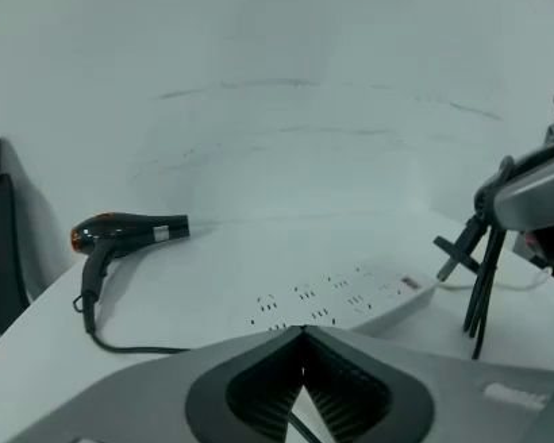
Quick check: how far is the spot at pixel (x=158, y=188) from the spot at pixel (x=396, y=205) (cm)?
62.6 centimeters
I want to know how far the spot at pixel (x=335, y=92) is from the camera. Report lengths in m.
0.406 meters
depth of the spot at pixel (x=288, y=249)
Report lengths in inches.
14.3 inches
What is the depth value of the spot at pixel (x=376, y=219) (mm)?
461 millimeters
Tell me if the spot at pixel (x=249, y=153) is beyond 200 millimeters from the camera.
yes
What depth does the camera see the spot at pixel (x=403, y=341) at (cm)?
16.3 centimeters
